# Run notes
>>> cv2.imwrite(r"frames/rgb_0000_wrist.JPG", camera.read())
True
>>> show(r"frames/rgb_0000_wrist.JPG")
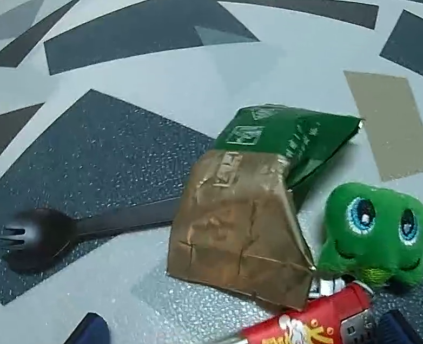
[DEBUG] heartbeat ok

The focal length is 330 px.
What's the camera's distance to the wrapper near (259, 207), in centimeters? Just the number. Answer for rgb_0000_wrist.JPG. 11.0
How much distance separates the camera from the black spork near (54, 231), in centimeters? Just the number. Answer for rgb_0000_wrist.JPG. 13.2
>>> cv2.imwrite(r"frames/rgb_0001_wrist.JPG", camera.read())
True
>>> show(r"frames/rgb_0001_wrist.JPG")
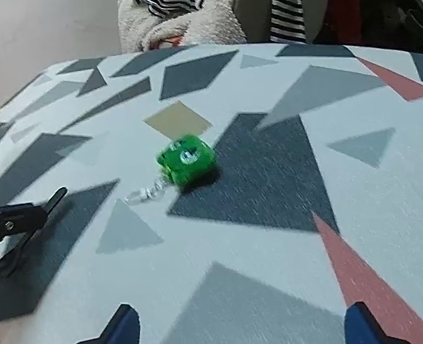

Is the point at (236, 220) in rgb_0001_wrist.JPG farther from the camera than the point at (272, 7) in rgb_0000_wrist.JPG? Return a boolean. false
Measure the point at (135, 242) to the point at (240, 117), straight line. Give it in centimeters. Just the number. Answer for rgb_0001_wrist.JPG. 16.1
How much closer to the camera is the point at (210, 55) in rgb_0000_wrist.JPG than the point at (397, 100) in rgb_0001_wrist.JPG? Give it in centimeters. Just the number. 8.4
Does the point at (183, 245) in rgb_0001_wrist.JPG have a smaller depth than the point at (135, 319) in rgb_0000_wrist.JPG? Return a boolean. false
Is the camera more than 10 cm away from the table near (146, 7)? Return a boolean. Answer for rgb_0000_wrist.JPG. true
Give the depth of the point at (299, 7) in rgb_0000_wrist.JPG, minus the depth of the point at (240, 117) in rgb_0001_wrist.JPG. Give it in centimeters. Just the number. -6.6
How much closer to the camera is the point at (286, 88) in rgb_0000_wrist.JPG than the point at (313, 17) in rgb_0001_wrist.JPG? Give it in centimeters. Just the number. 52.4
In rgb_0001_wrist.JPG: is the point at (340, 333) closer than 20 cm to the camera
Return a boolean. true
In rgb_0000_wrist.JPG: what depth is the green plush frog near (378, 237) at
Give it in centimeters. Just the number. 10.6
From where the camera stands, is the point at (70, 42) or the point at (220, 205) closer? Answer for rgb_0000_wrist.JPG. point at (220, 205)
